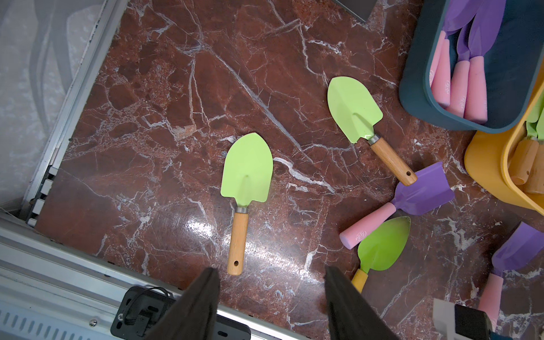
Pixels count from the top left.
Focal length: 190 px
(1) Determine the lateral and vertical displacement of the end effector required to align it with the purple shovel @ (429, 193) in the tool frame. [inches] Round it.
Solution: 11 in right; 4 in down
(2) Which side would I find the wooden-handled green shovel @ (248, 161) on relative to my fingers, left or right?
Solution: left
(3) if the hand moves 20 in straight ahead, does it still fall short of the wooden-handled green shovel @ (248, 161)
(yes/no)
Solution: no
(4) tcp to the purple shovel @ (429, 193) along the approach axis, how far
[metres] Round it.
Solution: about 0.21 m
